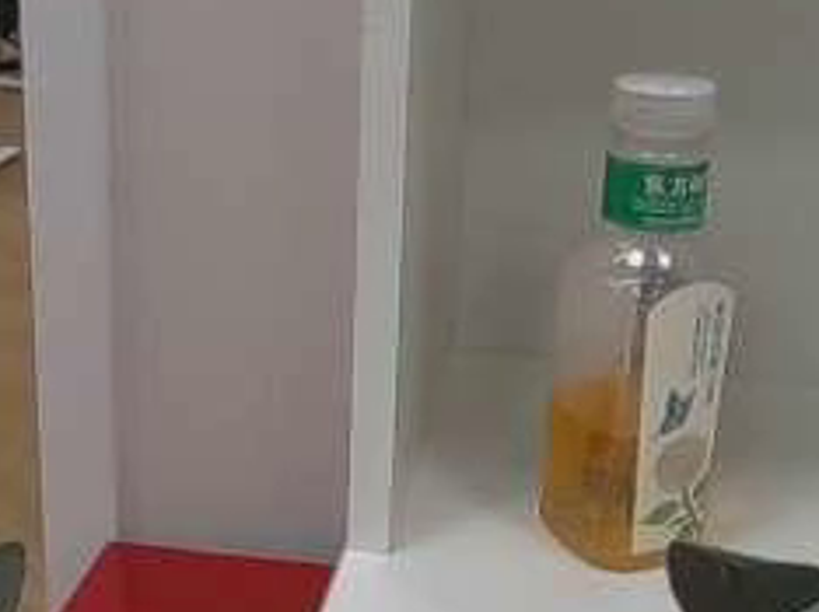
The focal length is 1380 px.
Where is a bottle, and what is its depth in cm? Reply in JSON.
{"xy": [642, 330], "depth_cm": 53.6}
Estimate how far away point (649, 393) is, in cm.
54.3
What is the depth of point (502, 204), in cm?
76.9
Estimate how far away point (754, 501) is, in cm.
63.3
